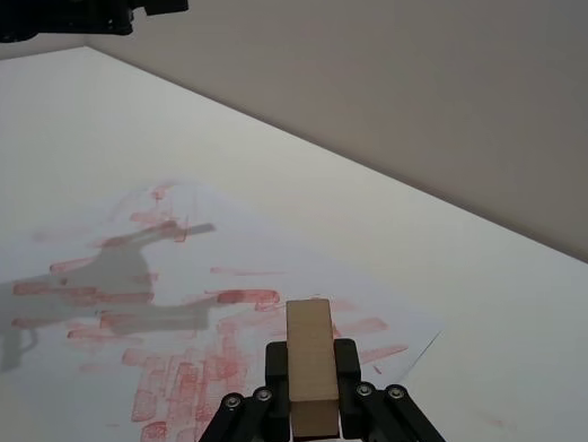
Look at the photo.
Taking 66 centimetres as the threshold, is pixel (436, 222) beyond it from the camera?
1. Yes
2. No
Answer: 2
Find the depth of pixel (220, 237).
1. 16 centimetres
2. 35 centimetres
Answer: 2
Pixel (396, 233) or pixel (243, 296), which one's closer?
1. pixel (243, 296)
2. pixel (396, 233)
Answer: 1
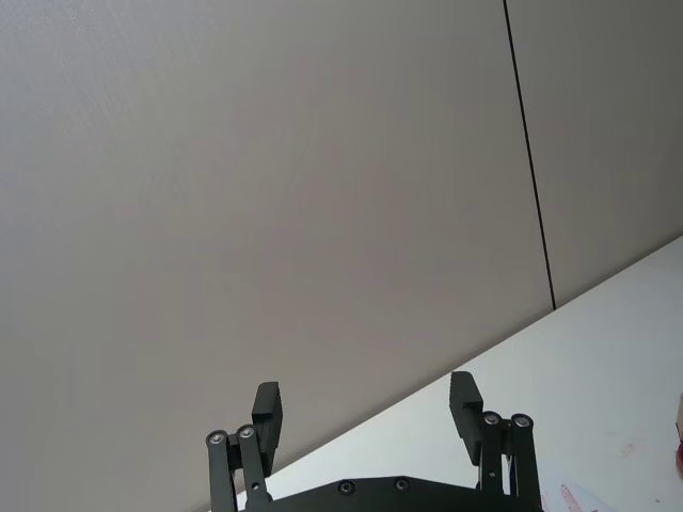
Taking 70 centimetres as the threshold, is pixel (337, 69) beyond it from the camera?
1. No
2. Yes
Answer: 1
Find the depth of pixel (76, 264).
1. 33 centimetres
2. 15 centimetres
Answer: 1
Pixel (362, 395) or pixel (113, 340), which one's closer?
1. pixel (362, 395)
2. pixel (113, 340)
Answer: 2
